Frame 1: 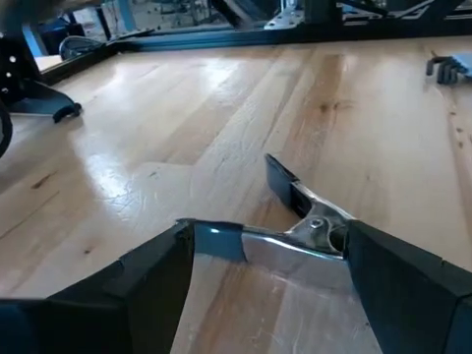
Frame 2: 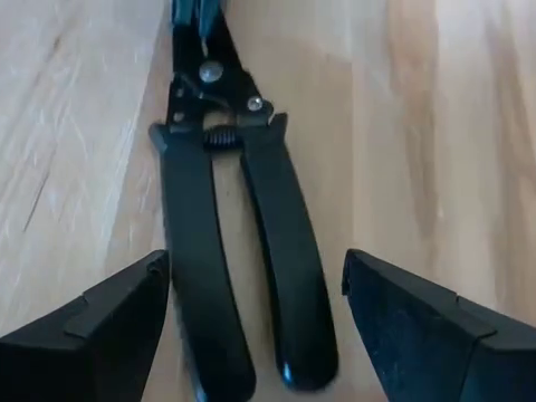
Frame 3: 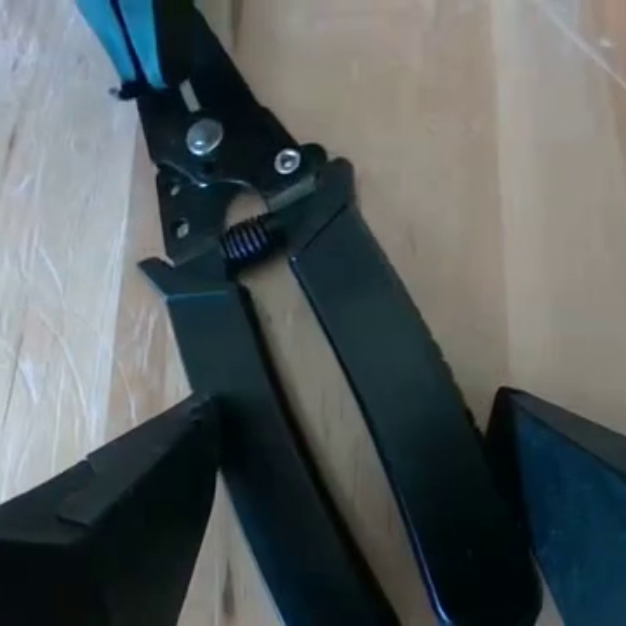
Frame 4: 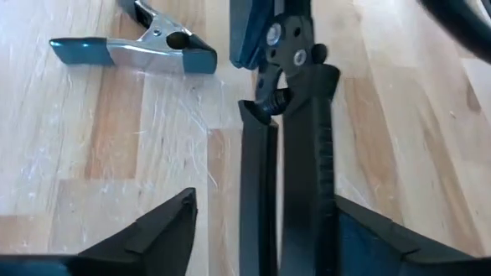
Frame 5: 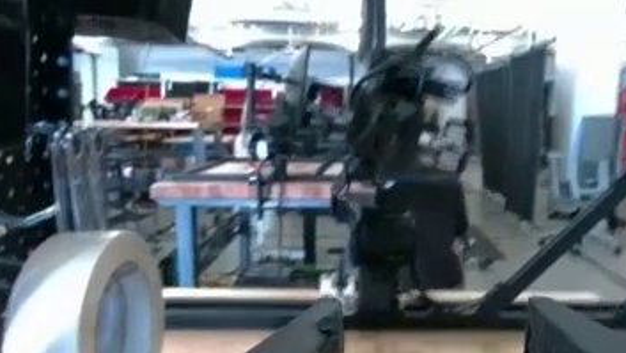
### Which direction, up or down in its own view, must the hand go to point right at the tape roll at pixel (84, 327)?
Down

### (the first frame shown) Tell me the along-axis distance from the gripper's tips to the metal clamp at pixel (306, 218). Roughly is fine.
Roughly 0.03 m

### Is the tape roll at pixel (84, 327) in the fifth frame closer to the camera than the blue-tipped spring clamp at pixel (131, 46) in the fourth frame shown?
No

